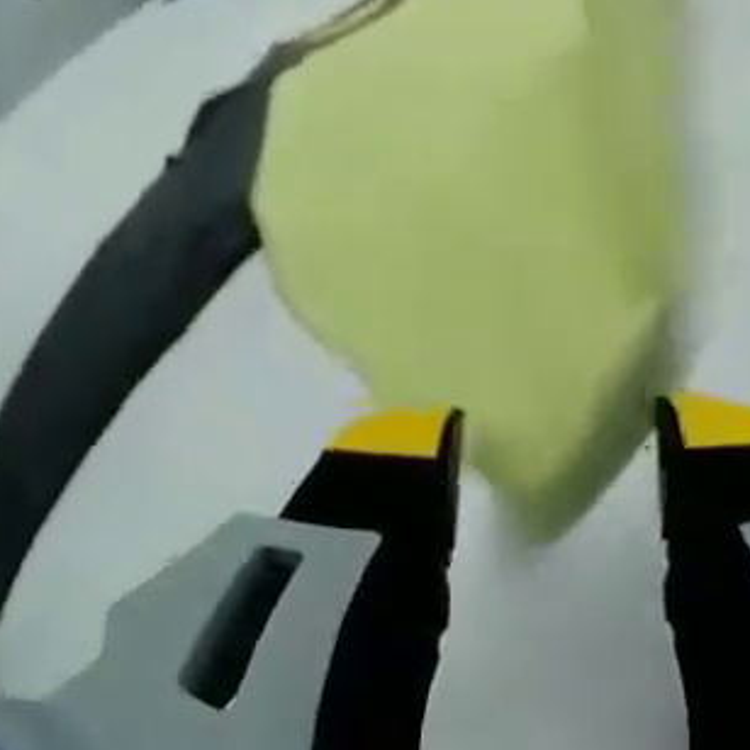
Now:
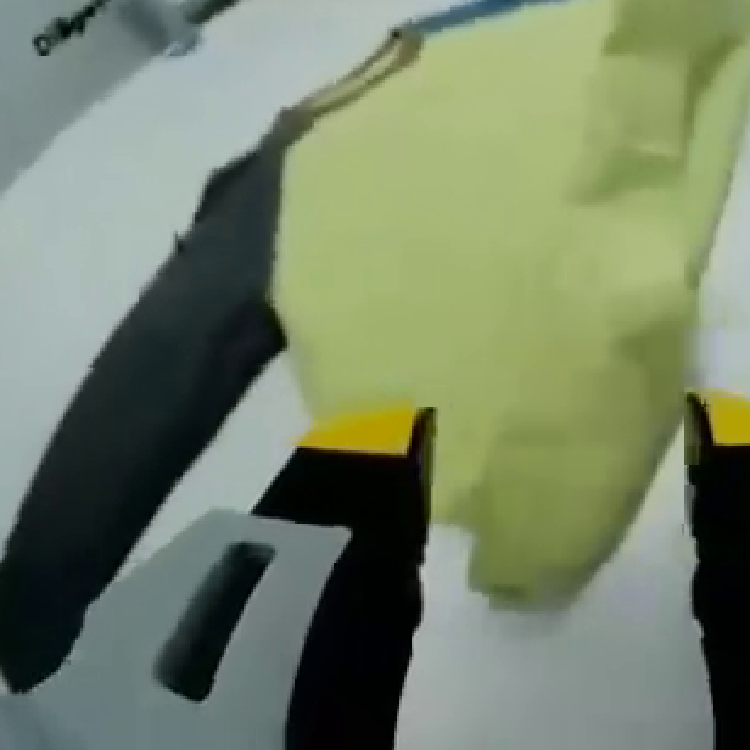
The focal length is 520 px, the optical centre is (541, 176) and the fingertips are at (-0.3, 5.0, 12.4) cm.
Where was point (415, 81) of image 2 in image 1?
[396, 24]
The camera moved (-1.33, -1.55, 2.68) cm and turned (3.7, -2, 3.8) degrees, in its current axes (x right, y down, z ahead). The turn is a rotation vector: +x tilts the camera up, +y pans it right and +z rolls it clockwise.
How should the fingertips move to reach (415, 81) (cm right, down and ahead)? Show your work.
In image 1: (396, 24)
Lens distortion: too large to triangulate
Depth by eye ≈ 32.8 cm
Right of the camera ≈ -8.2 cm
Down from the camera ≈ -6.1 cm
From the fingertips = (right, down, depth) − fingertips = (-8.2, -6.1, 32.8) − (-0.3, 5.0, 12.4) = (-7.9, -11.1, 20.4) cm
Between the fingers? no
